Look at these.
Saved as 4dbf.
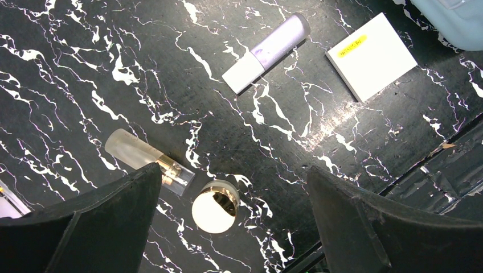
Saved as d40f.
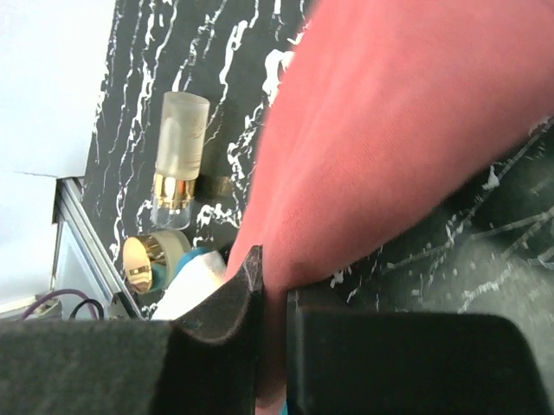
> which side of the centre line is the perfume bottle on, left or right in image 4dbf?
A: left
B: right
A
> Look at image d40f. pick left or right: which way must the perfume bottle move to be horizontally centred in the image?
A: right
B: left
A
